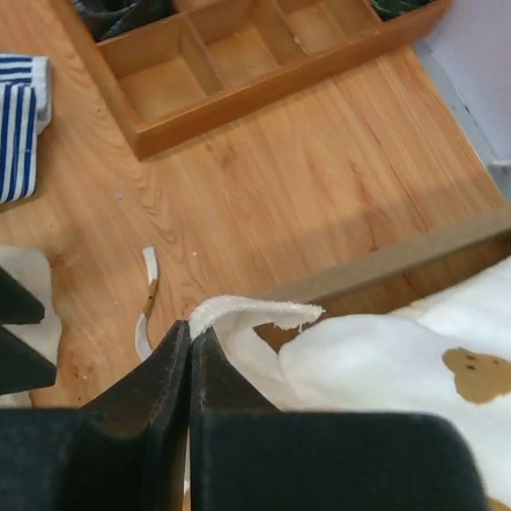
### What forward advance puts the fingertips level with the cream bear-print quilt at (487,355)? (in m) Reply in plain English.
Moving straight along its axis, the tool tip reaches the level of the cream bear-print quilt at (487,355) after 0.030 m.

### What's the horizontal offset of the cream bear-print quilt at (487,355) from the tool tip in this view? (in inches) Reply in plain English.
Taken left-right from the claw, the cream bear-print quilt at (487,355) is located 5.6 in right.

